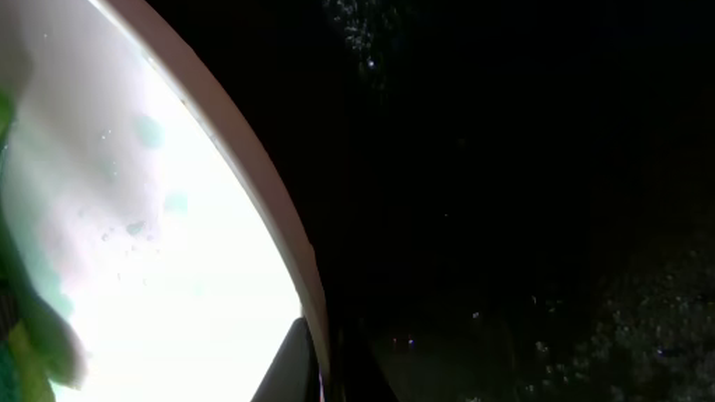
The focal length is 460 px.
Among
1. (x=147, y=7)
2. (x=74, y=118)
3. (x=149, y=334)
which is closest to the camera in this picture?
(x=147, y=7)

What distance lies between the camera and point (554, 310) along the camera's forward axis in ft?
0.285

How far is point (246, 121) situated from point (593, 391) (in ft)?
0.279

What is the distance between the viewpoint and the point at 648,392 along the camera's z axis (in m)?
0.091

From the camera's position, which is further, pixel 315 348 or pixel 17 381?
pixel 17 381

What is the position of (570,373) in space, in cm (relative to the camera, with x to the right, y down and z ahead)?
(4.1, 3.4, 9.3)

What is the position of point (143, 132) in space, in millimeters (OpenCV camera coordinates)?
(-46, -15, 93)

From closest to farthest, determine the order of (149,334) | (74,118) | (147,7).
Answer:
(147,7) → (74,118) → (149,334)

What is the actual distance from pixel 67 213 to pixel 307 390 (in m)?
0.086

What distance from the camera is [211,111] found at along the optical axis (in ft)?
0.248

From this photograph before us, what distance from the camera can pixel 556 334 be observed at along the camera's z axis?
0.089m

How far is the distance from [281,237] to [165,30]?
4.2 centimetres

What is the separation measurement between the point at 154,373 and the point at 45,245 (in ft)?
0.156

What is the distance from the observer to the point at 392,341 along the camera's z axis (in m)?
0.098

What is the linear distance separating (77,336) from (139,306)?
3.2 cm

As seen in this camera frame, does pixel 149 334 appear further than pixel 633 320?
Yes

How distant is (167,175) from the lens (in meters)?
0.096

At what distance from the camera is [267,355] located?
109 millimetres

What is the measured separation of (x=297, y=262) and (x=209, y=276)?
3.4 cm

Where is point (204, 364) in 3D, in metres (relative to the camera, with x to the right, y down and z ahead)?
(-0.041, 0.044, 0.119)

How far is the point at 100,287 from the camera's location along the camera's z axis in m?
0.120

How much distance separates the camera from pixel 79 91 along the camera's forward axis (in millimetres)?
93

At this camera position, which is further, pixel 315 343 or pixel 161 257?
pixel 161 257
